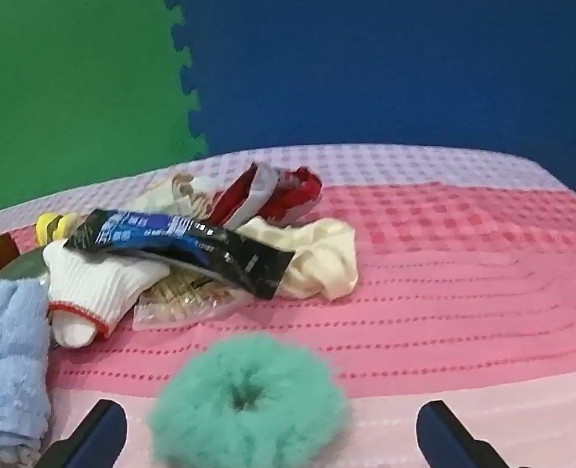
Can you tell if the spot at pixel (x=449, y=162) is more than 20 cm away from the camera? Reply YES or NO. YES
Please tell me the depth of the spot at pixel (x=44, y=159) as seen from the camera. I'd estimate 51.8 cm.
Next, the distance between the spot at pixel (x=449, y=162) and the spot at pixel (x=263, y=152). Roughly 27.3 cm in a straight line.
